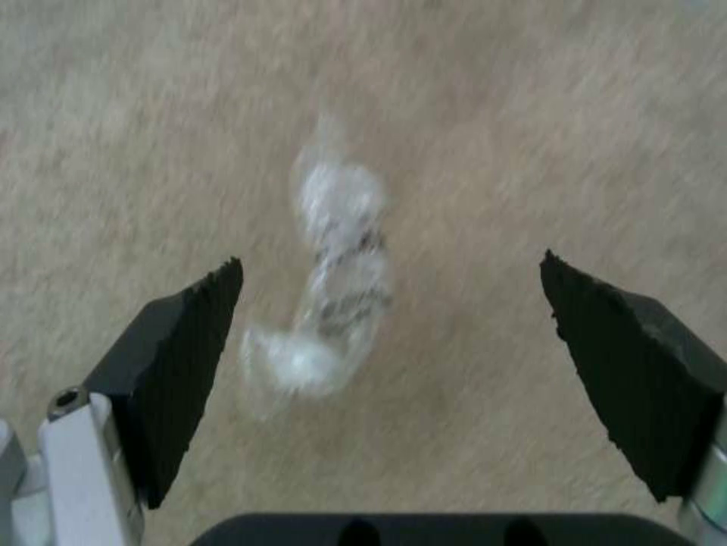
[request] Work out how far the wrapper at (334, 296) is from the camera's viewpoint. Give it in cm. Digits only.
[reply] 28
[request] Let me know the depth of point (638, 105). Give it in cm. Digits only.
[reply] 34
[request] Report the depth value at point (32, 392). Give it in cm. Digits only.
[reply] 31
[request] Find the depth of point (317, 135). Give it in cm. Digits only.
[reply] 36
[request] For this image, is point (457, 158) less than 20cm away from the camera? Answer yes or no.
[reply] no
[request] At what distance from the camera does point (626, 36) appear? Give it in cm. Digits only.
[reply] 36
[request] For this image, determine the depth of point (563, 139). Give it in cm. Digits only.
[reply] 34
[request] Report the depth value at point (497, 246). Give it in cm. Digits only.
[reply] 32
